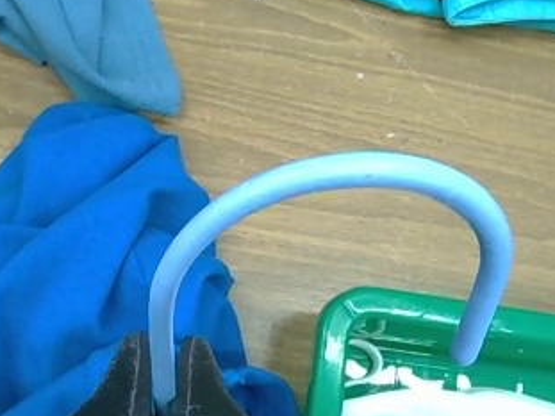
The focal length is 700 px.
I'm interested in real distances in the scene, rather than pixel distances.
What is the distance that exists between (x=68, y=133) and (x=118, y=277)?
7.1 cm

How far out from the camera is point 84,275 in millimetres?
251

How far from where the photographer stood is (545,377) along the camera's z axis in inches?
12.61

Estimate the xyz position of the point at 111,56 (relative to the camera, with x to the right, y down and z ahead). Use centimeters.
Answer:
(-7.8, -7.0, 32.6)

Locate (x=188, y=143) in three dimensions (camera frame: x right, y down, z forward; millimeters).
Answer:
(-42, -30, 331)

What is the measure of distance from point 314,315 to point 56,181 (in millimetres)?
129

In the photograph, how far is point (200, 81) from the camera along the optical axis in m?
0.34

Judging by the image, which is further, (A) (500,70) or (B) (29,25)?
(A) (500,70)

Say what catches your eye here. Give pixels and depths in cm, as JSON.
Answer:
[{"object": "curved hook", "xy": [338, 170], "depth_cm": 9.7}]

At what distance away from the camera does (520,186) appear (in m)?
0.35

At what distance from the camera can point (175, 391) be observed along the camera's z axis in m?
0.11

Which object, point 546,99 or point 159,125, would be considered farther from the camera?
point 546,99

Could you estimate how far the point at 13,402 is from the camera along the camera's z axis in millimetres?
247

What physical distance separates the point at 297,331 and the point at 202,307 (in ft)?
0.20

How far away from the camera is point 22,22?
1.014 feet

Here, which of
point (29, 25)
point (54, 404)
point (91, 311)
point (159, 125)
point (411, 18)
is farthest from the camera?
point (411, 18)

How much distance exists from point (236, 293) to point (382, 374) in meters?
0.07

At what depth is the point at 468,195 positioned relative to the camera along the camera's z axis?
0.338 feet
